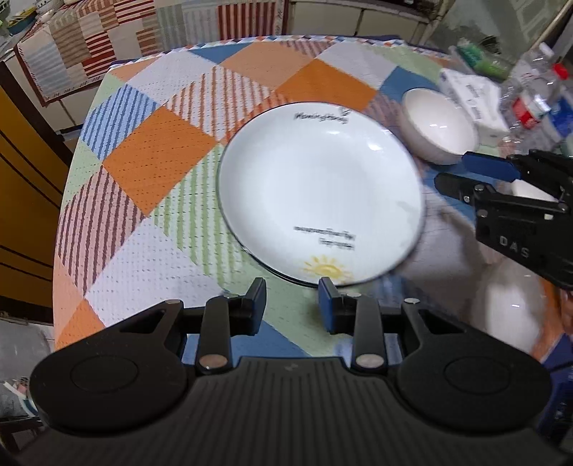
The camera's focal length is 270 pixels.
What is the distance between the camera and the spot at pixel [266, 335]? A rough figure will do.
24 cm
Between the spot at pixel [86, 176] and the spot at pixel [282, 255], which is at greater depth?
the spot at pixel [86, 176]
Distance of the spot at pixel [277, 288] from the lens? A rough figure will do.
25 cm
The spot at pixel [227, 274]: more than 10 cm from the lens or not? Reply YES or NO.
YES
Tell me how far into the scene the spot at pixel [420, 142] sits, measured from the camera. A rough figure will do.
28 cm
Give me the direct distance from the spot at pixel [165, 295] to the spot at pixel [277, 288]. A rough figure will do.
11 cm
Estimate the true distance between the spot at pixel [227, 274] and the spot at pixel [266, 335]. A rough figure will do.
7 cm
